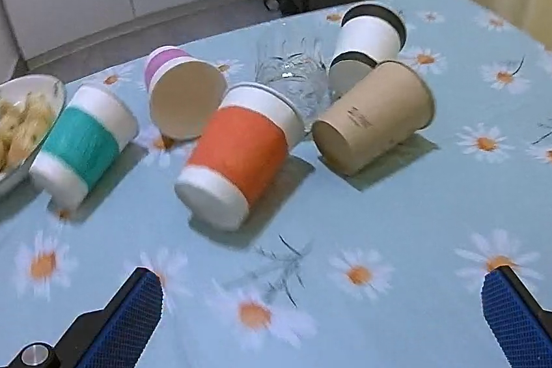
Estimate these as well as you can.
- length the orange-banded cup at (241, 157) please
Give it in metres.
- 0.108 metres, roughly.
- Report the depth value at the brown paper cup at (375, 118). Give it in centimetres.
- 30.2 centimetres from the camera.
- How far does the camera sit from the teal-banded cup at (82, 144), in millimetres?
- About 282 millimetres.
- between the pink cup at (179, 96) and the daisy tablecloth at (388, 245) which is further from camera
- The pink cup is further.
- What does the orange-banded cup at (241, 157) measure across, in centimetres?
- Close to 6.2 centimetres.
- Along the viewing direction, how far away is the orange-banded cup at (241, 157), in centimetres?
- It's roughly 26.8 centimetres from the lens.
